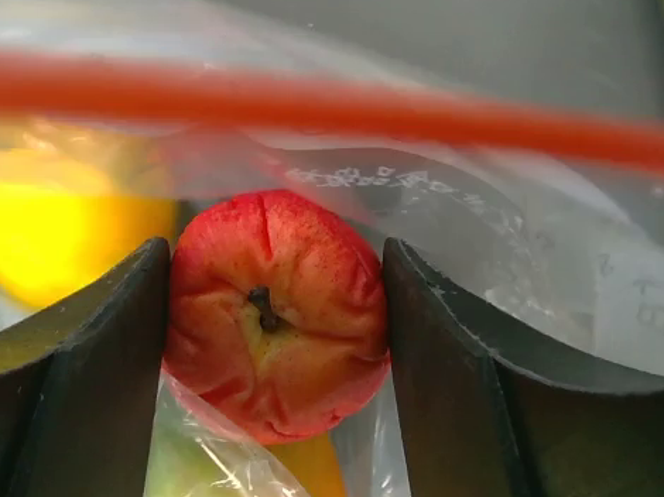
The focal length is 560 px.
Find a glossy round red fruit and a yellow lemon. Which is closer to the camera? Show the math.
Glossy round red fruit: pixel (277, 319), depth ≈ 12.7 cm
Yellow lemon: pixel (54, 220), depth ≈ 17.2 cm
Depths: 12.7 < 17.2
Closer to the camera: glossy round red fruit
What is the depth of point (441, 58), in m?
0.215
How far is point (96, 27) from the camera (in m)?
0.230
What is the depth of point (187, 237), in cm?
13.4
